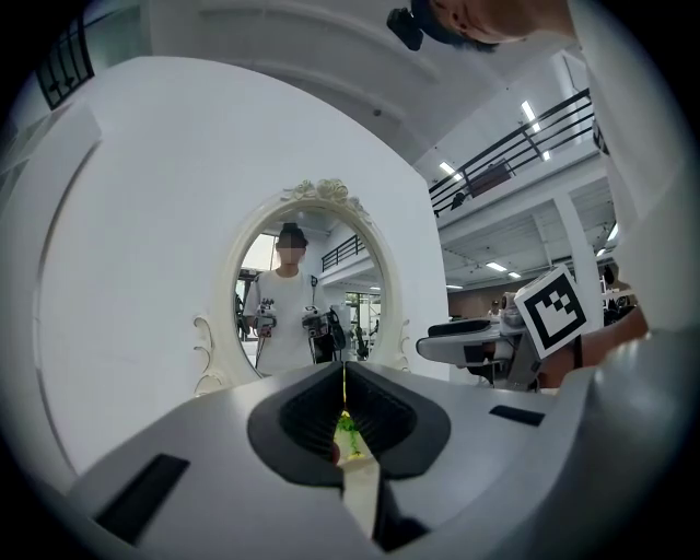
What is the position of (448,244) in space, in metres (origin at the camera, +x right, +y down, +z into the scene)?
(2.001, -0.701, 2.908)

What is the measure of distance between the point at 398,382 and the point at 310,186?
51.4cm

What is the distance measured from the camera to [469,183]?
227.5cm

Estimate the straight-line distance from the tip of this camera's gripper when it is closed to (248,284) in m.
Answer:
0.35

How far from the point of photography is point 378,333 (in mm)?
530

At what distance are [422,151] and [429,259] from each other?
412.2 cm

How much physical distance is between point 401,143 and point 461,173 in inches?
73.89

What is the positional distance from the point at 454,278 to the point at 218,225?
530.5cm

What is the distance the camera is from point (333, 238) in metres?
0.51

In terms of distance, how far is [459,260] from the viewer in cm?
365.0

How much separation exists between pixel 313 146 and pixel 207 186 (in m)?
0.41

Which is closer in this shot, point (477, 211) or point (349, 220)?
point (349, 220)

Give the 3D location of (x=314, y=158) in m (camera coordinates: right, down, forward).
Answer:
(-0.119, -0.443, 0.511)

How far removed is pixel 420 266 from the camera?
27.54 inches

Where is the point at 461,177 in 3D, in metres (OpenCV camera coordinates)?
(2.208, -1.993, 2.521)

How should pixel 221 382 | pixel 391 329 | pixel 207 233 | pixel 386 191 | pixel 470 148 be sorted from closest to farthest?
pixel 221 382 < pixel 207 233 < pixel 391 329 < pixel 386 191 < pixel 470 148

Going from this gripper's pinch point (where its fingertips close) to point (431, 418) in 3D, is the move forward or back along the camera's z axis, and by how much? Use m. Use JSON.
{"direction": "back", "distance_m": 0.064}

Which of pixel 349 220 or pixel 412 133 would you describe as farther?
pixel 412 133

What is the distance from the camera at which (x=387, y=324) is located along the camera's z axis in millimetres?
531

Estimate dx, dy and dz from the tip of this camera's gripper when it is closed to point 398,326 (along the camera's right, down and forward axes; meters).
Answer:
(0.163, 0.103, 0.416)

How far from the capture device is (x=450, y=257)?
11.787 feet

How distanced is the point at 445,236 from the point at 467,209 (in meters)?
0.62

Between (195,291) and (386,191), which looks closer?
(195,291)

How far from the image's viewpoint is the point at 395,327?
1.709 feet

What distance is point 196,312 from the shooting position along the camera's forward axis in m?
0.28

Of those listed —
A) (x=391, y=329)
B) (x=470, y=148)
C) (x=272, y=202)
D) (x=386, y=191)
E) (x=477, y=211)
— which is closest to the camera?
(x=272, y=202)

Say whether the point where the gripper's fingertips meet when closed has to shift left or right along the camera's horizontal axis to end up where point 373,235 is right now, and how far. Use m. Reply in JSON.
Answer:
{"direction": "right", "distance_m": 0.081}
